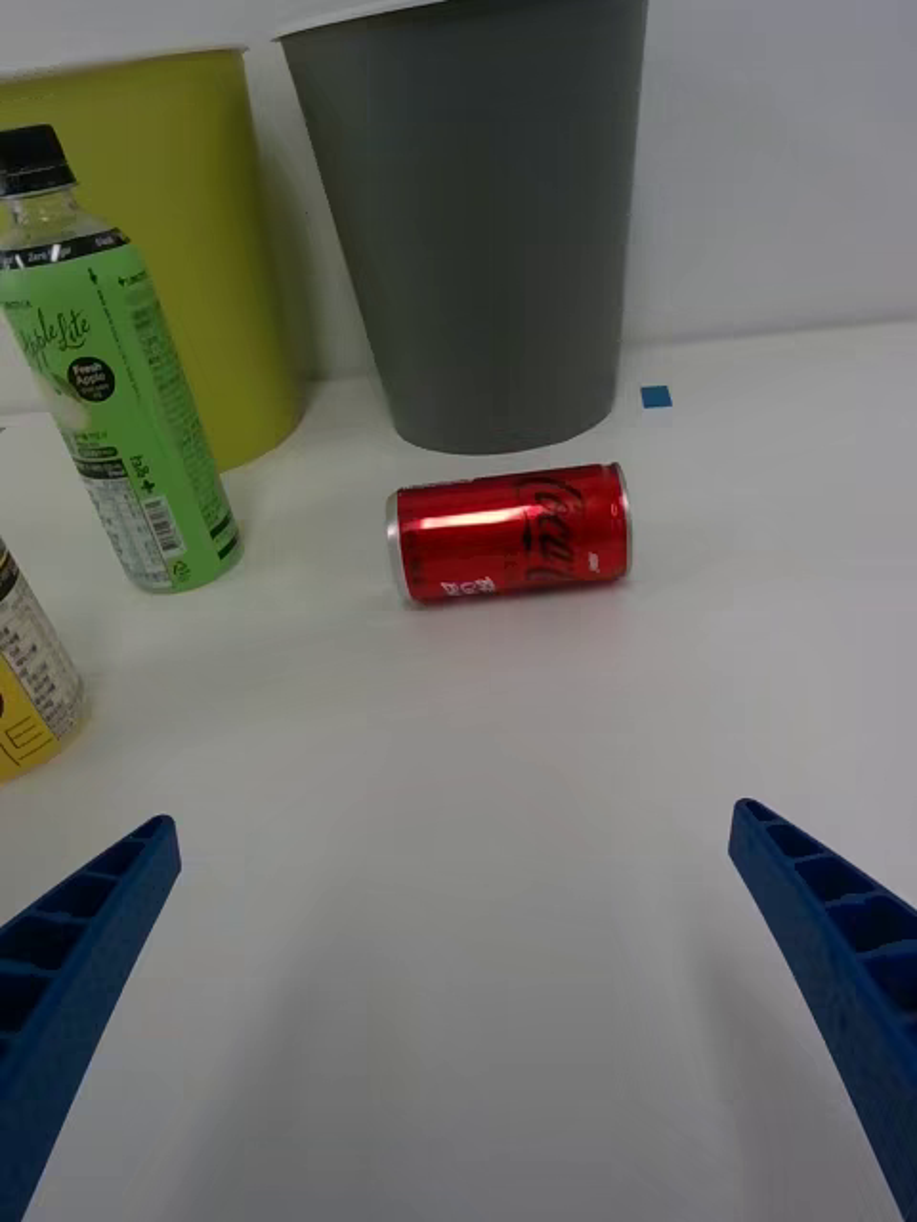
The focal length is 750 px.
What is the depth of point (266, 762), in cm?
28.5
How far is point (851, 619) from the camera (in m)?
0.307
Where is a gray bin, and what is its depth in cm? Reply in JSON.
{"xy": [476, 231], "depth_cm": 39.1}
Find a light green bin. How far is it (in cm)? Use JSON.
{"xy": [184, 251], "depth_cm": 42.3}
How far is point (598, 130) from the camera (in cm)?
37.9
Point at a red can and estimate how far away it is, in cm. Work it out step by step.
Position in the image: (509, 531)
Edges: (398, 549), (629, 520)
Apparent span = sqrt((629 - 398)**2 + (549 - 520)**2) = 233 px
Actual span ~ 10.0 cm
Distance = focal length * actual span / apparent span = 750 * 10.0 / 233 = 32.2 cm
